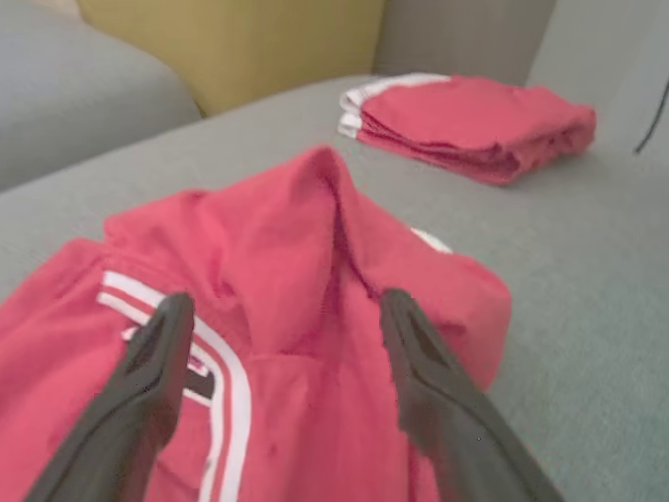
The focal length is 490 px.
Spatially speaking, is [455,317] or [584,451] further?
[584,451]

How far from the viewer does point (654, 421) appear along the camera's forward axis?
9.40 inches

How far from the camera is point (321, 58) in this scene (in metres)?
0.706

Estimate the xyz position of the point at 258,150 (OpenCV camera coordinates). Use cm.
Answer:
(-6.4, -8.5, 40.5)

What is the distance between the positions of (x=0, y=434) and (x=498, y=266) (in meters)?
0.272

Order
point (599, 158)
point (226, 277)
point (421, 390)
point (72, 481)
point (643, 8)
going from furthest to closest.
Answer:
point (643, 8), point (599, 158), point (226, 277), point (421, 390), point (72, 481)

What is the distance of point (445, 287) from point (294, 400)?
6.8 cm

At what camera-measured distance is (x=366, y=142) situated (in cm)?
42.2

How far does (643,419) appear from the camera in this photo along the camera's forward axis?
238mm

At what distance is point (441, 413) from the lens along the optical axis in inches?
3.08

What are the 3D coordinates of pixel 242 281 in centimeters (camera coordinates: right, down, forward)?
(-2.8, 0.9, 14.5)

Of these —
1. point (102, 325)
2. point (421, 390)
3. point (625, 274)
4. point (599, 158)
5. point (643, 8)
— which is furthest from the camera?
point (643, 8)

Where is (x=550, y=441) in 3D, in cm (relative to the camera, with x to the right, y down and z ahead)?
(9.4, 8.3, 21.6)

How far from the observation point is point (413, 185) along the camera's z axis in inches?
14.80

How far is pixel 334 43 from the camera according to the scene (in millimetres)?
717

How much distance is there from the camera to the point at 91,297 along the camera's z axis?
19.5 cm

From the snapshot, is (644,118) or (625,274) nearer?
(625,274)

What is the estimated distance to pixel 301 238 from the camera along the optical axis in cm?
15.0

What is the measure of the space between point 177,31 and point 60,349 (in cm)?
59.8

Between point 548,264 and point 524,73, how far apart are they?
0.704m

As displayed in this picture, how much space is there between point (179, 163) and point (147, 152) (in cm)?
3.4

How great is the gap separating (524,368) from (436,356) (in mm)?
179

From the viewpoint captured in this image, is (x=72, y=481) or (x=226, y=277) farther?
(x=226, y=277)
